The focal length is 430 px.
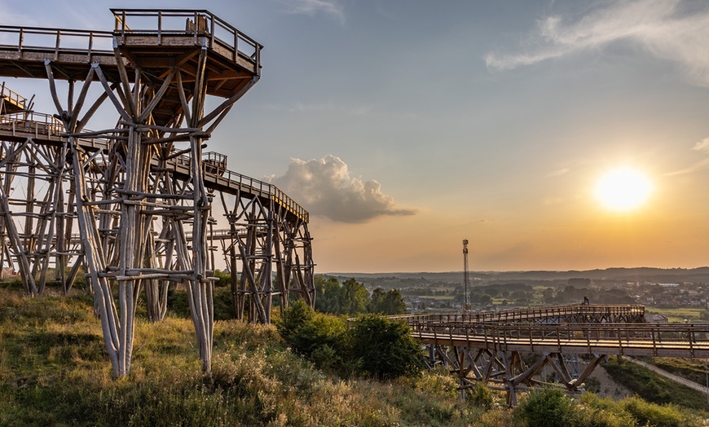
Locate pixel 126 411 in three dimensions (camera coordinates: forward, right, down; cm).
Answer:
(1038, -549, 476)

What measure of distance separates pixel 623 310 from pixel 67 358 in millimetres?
58553

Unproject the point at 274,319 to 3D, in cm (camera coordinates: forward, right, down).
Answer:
(3206, -597, 791)

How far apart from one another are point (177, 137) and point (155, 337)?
8051mm

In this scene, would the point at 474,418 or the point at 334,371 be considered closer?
the point at 474,418

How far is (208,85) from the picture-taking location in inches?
696

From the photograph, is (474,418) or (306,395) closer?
(306,395)

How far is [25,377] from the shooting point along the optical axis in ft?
39.8

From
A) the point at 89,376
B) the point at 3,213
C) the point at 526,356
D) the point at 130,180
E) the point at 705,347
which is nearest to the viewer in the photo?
the point at 89,376

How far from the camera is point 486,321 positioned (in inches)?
1458

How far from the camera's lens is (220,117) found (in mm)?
16047

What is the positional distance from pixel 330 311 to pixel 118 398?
55060 mm

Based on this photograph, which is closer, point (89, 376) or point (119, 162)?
point (89, 376)

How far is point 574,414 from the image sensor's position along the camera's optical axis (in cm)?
1547

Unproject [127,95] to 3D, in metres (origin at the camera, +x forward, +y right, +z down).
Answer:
(14.54, -7.65, -3.97)

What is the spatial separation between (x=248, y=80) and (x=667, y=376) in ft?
147

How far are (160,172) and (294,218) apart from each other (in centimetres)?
1839

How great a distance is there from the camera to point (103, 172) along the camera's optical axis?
24953 millimetres

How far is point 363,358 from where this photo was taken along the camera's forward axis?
2069cm

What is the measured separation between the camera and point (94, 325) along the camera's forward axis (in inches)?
709

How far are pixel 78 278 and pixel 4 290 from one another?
648cm

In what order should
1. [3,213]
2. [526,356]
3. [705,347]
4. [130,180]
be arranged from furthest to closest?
[526,356] > [3,213] > [705,347] > [130,180]

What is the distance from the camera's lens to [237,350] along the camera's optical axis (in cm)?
1742
